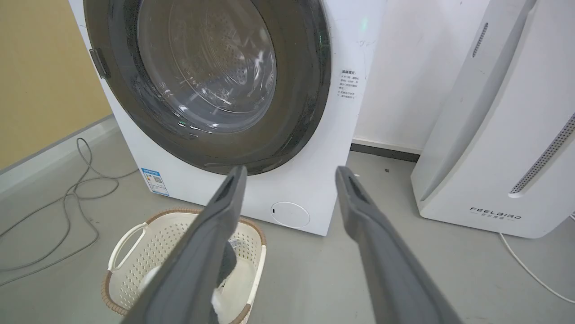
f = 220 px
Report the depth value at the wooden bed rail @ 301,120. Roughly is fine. This photo doesn't show any wooden bed rail.
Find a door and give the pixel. 296,90
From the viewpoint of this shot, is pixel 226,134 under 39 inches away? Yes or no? Yes.
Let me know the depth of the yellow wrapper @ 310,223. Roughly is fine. I can't answer that: there isn't a yellow wrapper in the photo.
